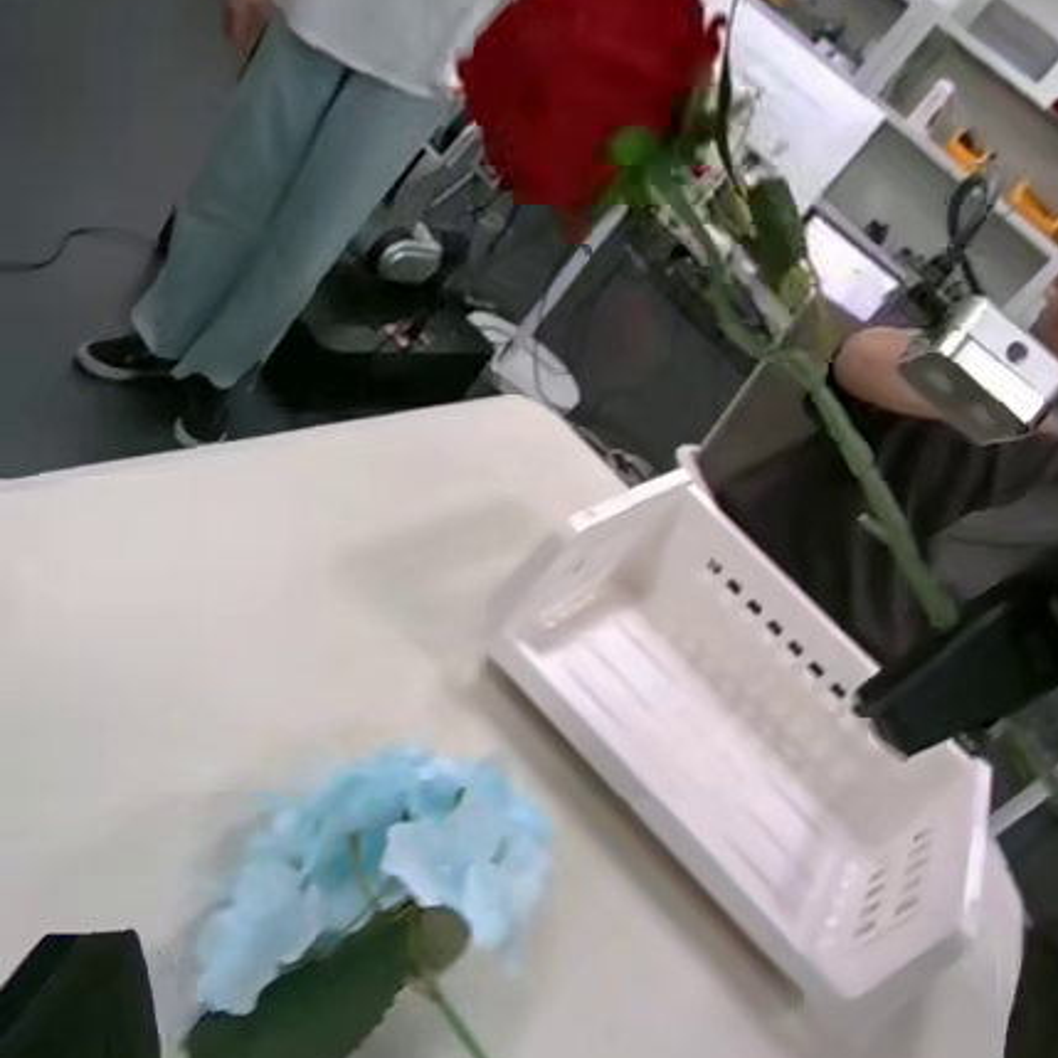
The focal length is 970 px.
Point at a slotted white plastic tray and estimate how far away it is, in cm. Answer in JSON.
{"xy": [741, 728], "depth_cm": 82.5}
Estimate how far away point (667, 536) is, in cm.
87.3
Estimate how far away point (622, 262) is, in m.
4.23
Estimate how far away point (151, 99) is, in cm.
286.2
